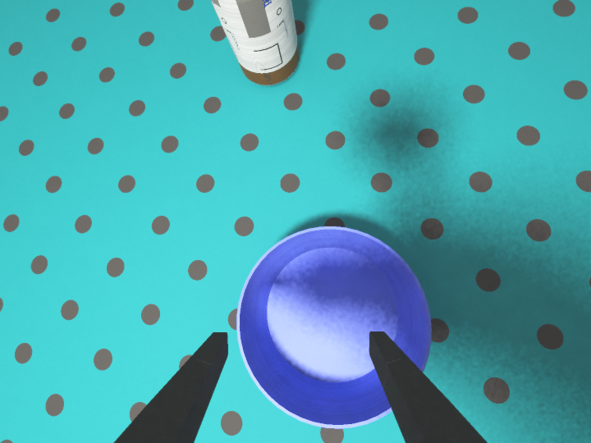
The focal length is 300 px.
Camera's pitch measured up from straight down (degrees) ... 12
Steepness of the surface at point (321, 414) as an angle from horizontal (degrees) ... 85
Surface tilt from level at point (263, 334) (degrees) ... 74
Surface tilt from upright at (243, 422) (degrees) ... 90
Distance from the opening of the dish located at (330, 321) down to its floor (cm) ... 4.3
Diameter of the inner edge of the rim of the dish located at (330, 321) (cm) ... 11.1
